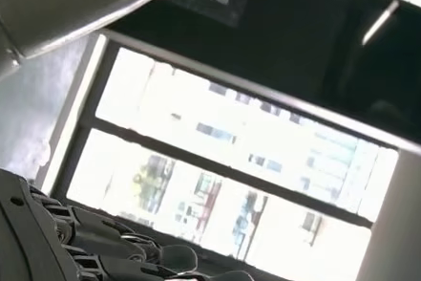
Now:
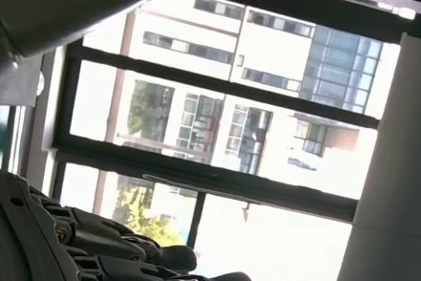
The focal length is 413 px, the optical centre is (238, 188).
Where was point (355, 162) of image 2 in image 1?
[347, 256]
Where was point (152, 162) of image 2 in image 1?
[143, 233]
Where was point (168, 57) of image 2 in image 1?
[175, 136]
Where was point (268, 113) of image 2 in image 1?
[265, 197]
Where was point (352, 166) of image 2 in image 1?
[343, 260]
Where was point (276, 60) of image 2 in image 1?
[278, 147]
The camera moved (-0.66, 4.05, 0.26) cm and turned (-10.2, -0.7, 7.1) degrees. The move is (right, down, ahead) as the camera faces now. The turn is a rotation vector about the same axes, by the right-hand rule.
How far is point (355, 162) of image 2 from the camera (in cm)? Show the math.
Same point in image 1: (347, 256)
Lens distortion: small
With the camera's turn undone = (347, 256) rotated by (10.2, 0.7, -7.1) degrees = (354, 168)
Disparity in y = 168 - 162 = 6 px, too small to triangulate
Estimated depth ~ 225.0 cm
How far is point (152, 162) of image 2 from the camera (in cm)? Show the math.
Same point in image 1: (143, 233)
Lens distortion: small
With the camera's turn undone = (143, 233) rotated by (10.2, 0.7, -7.1) degrees = (151, 170)
Disparity in y = 170 - 162 = 8 px, too small to triangulate
Estimated depth ~ 218.4 cm
